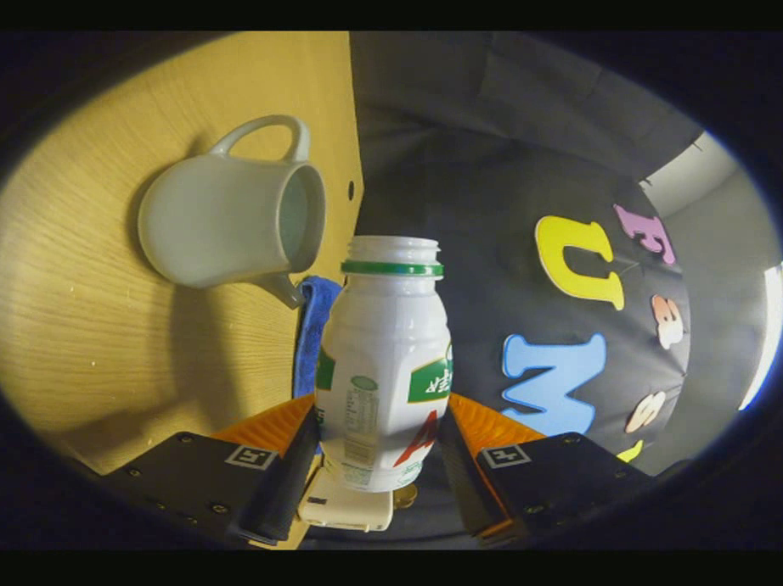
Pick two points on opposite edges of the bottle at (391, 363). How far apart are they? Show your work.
Real size: about 5.6 cm
Opposite edges: (318, 360), (452, 367)
Size in pixels = sqrt((452 - 318)^2 + (367 - 360)^2) = 134 px
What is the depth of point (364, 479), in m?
0.106
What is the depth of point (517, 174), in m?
0.463
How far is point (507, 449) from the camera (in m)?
0.066
